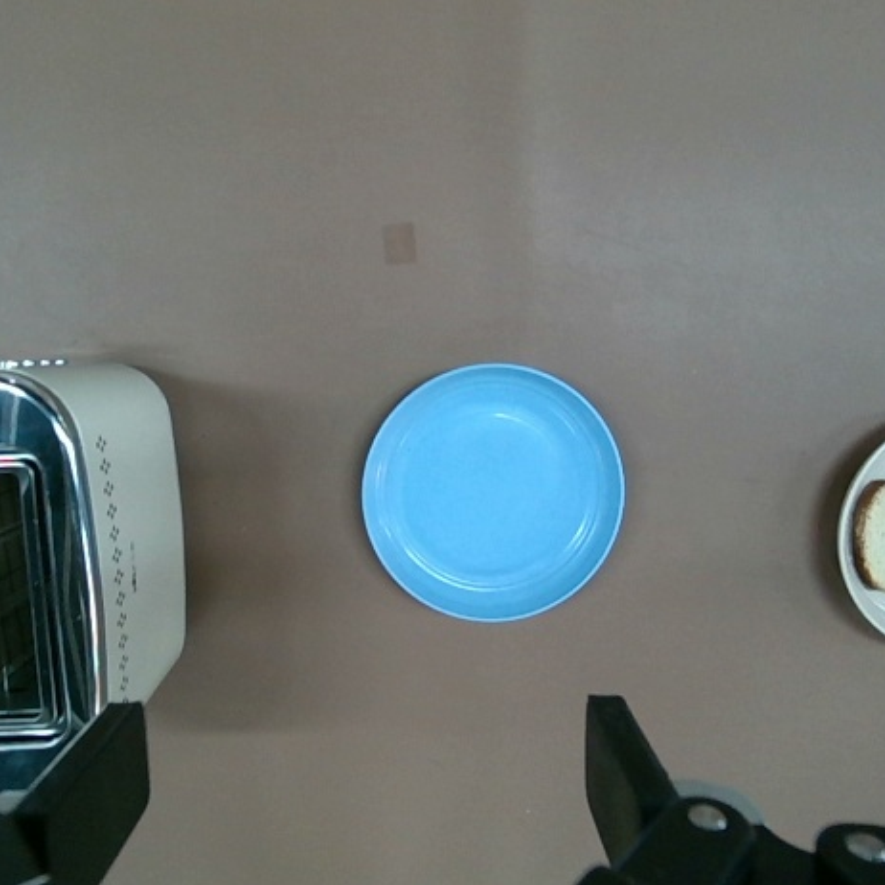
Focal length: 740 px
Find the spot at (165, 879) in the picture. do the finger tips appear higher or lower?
The finger tips are higher in the picture.

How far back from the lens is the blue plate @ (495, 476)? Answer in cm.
Its depth is about 57.2 centimeters.

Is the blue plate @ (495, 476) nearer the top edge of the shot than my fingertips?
Yes.

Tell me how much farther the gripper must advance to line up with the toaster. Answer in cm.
That'd be 22.7 centimeters.

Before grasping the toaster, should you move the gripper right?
no

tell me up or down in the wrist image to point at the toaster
Go up to aim at the toaster.

